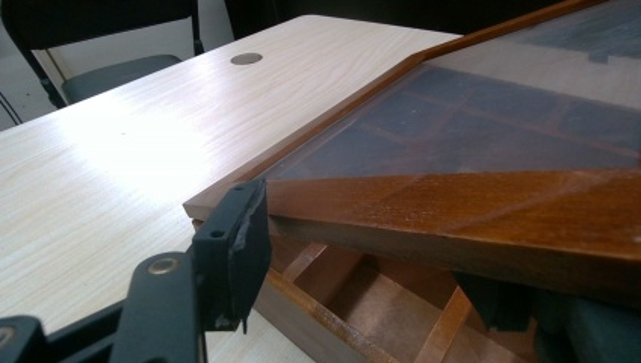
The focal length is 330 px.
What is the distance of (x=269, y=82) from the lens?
43.3 centimetres

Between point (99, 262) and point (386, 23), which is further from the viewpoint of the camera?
point (386, 23)

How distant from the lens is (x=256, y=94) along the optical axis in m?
0.407

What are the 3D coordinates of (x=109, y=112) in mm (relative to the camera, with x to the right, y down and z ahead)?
(-257, -84, 396)

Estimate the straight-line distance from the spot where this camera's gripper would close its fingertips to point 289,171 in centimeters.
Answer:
7.7

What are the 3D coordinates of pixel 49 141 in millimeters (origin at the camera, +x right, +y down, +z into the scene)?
(-295, -44, 353)

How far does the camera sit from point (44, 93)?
1279 millimetres

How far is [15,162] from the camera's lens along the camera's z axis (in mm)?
324

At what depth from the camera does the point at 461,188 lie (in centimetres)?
7.7

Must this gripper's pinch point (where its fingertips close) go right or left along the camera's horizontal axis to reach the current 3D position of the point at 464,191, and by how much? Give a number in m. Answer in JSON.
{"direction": "right", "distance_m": 0.023}

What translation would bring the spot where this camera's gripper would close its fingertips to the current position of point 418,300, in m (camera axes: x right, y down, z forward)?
(0.046, 0.060, 0.074)

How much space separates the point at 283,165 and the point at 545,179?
5.71 inches

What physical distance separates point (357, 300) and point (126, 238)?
0.174 metres

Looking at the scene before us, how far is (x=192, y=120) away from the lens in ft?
1.207

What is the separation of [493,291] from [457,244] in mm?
18

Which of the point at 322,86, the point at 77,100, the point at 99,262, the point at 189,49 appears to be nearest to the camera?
the point at 99,262

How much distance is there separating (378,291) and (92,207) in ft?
0.778

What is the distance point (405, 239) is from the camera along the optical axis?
7.0 centimetres

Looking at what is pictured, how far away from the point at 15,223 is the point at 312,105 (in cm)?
28.8

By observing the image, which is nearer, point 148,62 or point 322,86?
point 322,86

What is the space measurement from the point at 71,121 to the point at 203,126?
0.169 meters

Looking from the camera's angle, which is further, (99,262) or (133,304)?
(99,262)

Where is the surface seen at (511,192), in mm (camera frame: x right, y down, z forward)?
(40, 2, 68)

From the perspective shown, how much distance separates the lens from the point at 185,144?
331 millimetres

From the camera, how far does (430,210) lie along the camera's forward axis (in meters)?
0.073

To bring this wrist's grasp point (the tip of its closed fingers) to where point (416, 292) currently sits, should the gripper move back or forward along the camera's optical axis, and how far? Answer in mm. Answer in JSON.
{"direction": "forward", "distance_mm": 77}

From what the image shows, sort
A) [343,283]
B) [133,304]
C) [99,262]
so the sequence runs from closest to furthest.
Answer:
[133,304], [343,283], [99,262]
